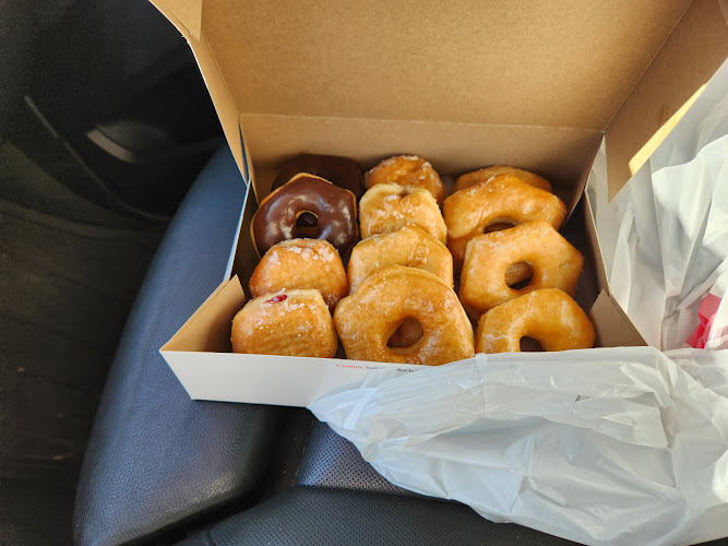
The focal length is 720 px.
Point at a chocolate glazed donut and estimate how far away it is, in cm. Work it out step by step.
Position in the image: (303, 202)
Edge pixels: (253, 217), (356, 210)
Apparent size = √((356 − 253)² + (217 − 210)²) = 103 px
Actual size ≈ 8.1 cm
Distance from the camera = focal length × actual size ÷ apparent size = 720 × 8.1 ÷ 103 = 56.6 cm
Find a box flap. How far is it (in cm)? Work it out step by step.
Position in the image: (211, 321)
Edge pixels: (163, 352), (241, 286)
Apparent size = √((241 − 163)² + (352 − 286)²) = 102 px
Actual size ≈ 7.2 cm
Distance from the camera = focal length × actual size ÷ apparent size = 720 × 7.2 ÷ 102 = 50.8 cm
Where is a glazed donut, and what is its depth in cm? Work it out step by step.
Position in the image: (397, 307)
Edge pixels: (334, 311), (472, 327)
Apparent size = √((472 − 334)² + (327 − 311)²) = 139 px
Actual size ≈ 9.7 cm
Distance from the camera = focal length × actual size ÷ apparent size = 720 × 9.7 ÷ 139 = 50.2 cm
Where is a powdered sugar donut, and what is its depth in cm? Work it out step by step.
Position in the image: (285, 325)
Edge pixels: (233, 325), (333, 325)
Apparent size = 333 − 233 = 100 px
Actual size ≈ 7.0 cm
Distance from the camera = focal length × actual size ÷ apparent size = 720 × 7.0 ÷ 100 = 50.4 cm
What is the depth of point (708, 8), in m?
0.466
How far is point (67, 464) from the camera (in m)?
0.529
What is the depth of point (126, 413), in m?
0.538
